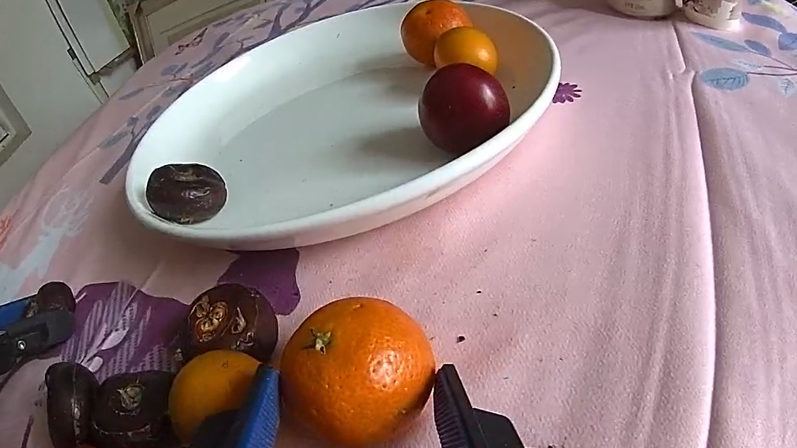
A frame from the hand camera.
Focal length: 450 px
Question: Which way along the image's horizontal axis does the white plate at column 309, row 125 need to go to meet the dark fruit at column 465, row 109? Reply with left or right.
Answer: Right

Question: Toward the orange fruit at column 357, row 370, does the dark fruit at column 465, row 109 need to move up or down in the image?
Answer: Down

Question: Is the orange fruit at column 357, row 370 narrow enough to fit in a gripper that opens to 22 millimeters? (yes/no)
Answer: No

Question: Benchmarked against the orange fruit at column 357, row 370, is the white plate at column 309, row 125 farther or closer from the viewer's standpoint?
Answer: Farther

